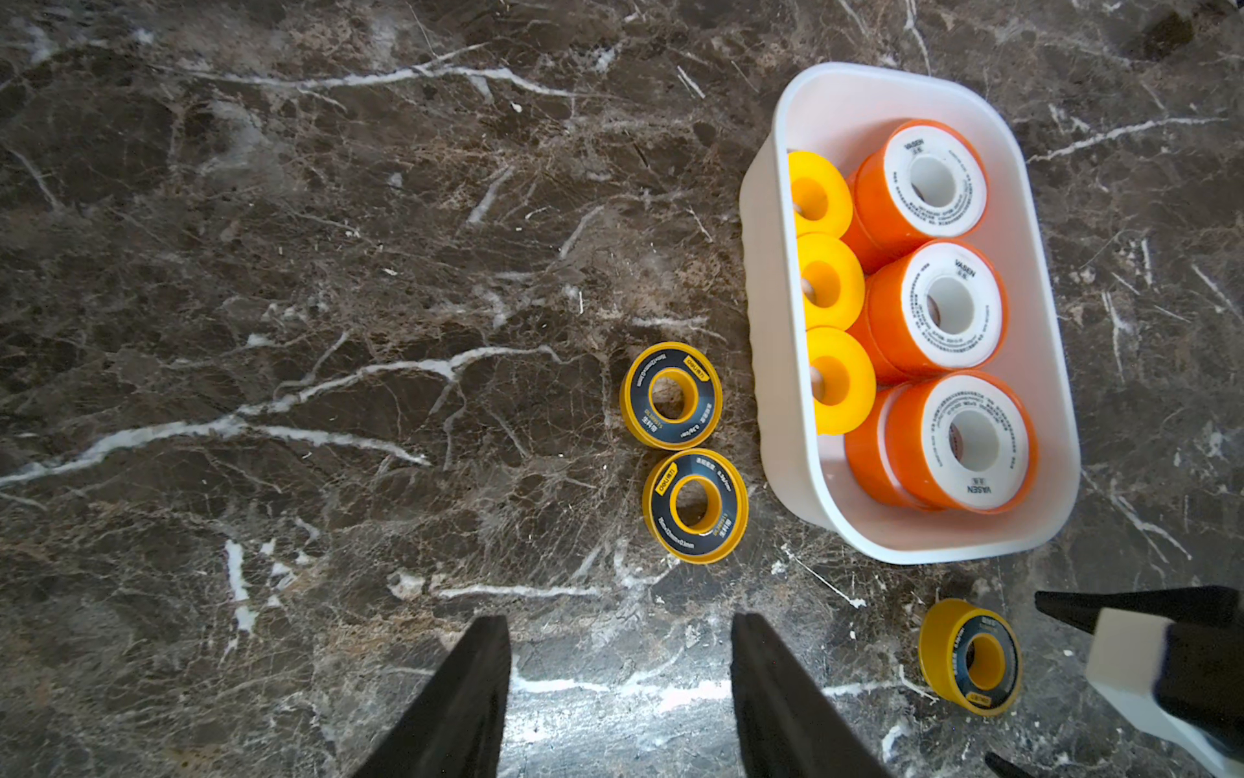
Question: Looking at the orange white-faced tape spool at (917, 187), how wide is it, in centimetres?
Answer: 8 centimetres

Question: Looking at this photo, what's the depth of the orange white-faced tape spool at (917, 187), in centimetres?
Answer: 28 centimetres

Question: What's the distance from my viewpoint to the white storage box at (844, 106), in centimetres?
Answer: 26 centimetres

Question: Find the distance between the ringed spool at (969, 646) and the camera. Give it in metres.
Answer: 0.26 metres

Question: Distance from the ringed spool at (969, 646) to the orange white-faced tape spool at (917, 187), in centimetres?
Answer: 27 centimetres

